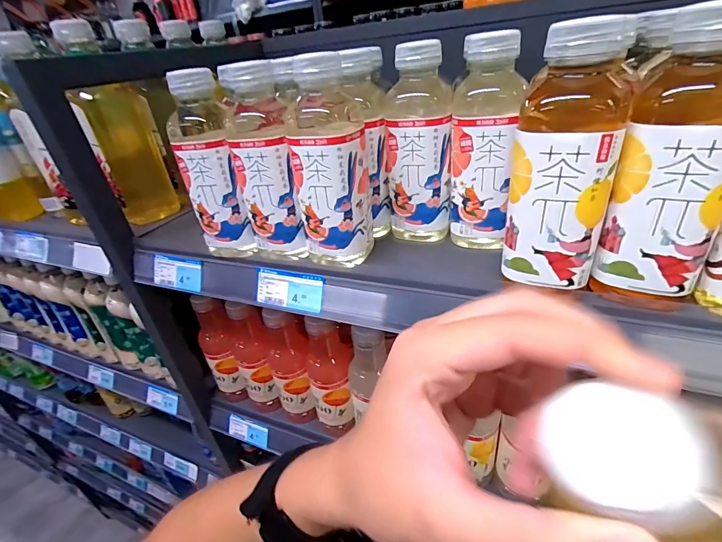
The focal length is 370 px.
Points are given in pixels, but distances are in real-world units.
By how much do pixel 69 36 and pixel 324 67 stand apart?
41.1 centimetres

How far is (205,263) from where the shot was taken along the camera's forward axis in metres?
0.438

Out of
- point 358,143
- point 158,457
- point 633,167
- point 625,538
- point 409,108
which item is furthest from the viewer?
point 158,457

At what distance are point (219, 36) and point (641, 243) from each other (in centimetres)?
71.8

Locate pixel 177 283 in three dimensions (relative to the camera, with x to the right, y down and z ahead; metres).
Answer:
(-0.227, 0.016, 0.452)

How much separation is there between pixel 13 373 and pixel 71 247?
0.975 meters

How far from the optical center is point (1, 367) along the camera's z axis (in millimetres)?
1130

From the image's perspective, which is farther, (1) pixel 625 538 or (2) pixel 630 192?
(2) pixel 630 192

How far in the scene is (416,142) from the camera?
0.342 metres

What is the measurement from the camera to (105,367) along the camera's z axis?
74.7 cm

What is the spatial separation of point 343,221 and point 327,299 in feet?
0.266

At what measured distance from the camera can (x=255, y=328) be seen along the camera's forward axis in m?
0.528

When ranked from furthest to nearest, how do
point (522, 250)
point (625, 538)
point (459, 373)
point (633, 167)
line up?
point (522, 250)
point (633, 167)
point (459, 373)
point (625, 538)

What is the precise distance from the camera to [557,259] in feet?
0.869

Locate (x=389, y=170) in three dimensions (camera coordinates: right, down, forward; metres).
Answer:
(0.030, -0.103, 0.376)

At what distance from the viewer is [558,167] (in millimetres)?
235

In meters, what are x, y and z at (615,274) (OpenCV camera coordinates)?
(0.184, 0.003, 0.264)

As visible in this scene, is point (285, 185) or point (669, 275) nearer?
point (669, 275)

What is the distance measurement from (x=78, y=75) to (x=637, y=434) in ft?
2.138

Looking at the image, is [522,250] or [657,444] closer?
[657,444]

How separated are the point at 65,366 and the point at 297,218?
0.816 m

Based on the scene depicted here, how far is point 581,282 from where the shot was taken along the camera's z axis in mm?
269

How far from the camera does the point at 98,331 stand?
0.697 m
